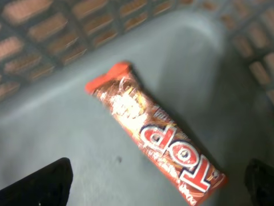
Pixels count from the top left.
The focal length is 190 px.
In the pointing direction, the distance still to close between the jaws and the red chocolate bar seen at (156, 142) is 8.3 cm.
